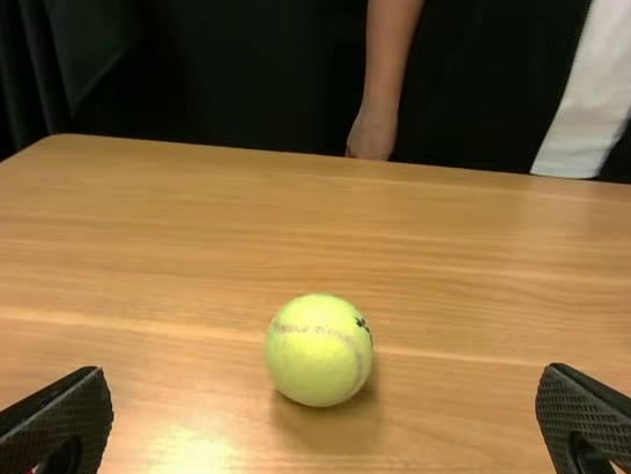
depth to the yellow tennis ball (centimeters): 23.9
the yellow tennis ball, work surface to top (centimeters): 6.1
